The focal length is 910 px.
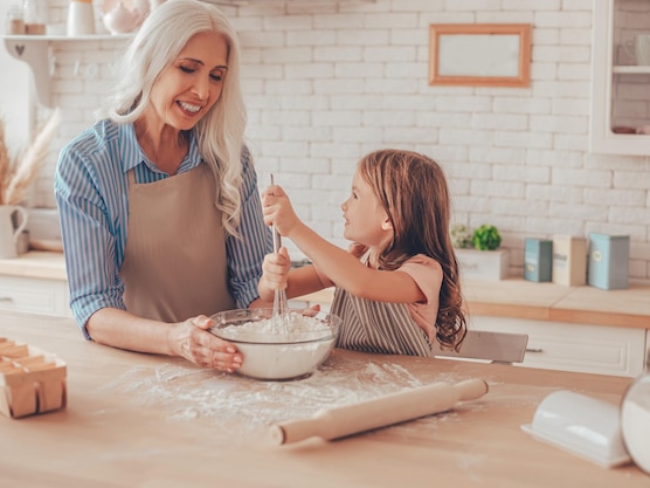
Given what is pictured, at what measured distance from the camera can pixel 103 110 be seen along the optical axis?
103 inches

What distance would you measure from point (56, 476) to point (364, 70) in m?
3.12

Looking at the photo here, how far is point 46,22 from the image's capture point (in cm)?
480

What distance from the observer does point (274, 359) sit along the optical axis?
75.9 inches

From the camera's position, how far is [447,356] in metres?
2.50

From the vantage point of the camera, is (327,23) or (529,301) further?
(327,23)

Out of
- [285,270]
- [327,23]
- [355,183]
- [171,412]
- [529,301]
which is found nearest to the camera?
[171,412]

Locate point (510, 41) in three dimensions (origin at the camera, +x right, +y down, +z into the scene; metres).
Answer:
(0.82, -0.89, 4.02)

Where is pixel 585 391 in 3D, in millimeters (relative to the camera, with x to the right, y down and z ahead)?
(553, 313, 1935)

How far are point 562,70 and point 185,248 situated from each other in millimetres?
2130

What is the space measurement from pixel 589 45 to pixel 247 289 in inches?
82.5

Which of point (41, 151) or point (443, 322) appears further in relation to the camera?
point (41, 151)

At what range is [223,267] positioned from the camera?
8.99ft

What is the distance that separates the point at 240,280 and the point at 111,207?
480 millimetres

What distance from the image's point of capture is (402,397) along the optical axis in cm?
168

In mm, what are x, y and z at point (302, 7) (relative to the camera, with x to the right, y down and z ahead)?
(-107, -1113, 4311)

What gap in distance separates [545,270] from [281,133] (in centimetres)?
143

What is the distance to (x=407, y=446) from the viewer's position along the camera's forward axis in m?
1.59

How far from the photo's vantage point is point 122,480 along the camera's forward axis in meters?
1.44

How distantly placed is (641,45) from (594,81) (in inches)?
8.8

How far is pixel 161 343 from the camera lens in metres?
2.13

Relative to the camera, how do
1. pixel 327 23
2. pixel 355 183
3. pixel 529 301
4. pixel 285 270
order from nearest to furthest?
pixel 285 270
pixel 355 183
pixel 529 301
pixel 327 23
